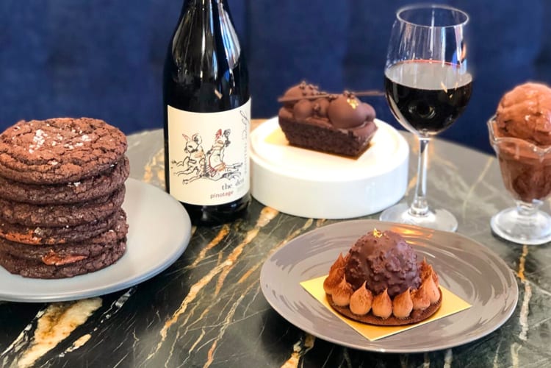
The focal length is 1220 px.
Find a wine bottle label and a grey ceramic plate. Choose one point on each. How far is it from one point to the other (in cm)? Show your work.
Wine bottle label: pixel (209, 155), depth ≈ 114.3 cm
Grey ceramic plate: pixel (432, 244), depth ≈ 110.9 cm
Gap across the image ≈ 22.1 cm
Depth gap = 114.3 - 110.9 = 3.4 cm
Straight-line distance = sqrt(gap across the image^2 + depth gap^2) = sqrt(22.1^2 + 3.4^2) = 22.4 cm
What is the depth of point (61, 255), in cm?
104.2
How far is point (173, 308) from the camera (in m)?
1.049
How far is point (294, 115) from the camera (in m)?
1.248
